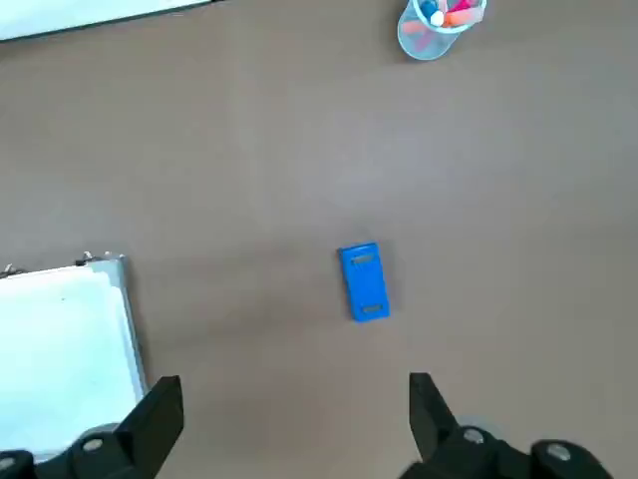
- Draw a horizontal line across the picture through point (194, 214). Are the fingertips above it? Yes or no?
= No.
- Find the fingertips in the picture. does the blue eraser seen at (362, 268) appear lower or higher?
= Higher.
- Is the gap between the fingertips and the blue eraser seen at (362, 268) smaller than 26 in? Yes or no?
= Yes.
